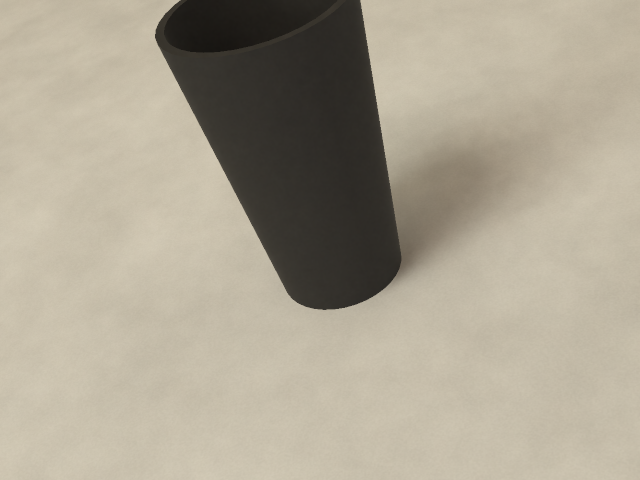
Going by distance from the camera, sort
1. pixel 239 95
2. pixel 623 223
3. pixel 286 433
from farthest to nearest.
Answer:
1. pixel 623 223
2. pixel 286 433
3. pixel 239 95

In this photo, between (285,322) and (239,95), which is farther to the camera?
(285,322)

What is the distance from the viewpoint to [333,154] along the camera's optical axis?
30.5 centimetres

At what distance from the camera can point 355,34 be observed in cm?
29.4

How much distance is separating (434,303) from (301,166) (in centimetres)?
7.3

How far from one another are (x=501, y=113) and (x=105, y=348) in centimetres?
19.7

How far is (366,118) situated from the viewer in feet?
1.018

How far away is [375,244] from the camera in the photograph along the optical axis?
33.7 cm

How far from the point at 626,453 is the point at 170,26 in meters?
0.191

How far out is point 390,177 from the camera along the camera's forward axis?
0.406m

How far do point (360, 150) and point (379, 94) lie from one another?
15.7 centimetres

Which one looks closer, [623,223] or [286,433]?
[286,433]

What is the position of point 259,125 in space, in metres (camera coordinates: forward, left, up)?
(0.293, 0.019, 0.035)

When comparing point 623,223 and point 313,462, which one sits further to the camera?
point 623,223

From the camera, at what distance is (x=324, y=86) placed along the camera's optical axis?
0.951 feet

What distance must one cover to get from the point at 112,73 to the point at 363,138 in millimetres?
297

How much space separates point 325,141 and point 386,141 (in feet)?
0.430

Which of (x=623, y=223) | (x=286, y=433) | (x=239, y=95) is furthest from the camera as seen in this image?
(x=623, y=223)

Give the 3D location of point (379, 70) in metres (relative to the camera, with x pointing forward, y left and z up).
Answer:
(0.482, -0.030, 0.085)

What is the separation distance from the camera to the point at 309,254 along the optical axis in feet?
1.085

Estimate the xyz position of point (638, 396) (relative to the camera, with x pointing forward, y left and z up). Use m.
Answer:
(0.283, -0.094, -0.046)

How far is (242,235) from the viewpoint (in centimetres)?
40.1

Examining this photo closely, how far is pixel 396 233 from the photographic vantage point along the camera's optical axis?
0.352 metres
